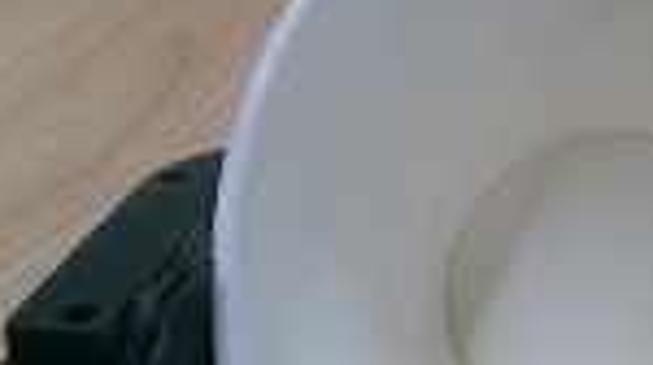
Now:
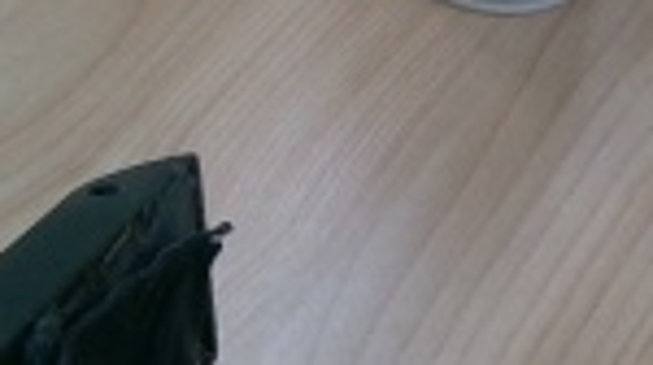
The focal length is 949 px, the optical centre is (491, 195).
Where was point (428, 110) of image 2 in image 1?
hidden
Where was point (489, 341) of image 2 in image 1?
out of view
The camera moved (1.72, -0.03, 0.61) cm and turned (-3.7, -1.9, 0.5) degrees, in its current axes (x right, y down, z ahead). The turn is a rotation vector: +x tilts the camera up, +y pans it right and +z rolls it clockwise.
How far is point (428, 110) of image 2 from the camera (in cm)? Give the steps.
In image 1: hidden, so can't triangulate
Estimated depth ≈ 24.8 cm
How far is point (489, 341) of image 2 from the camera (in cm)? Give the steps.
In image 1: out of view, so can't triangulate
Estimated depth ≈ 22.1 cm
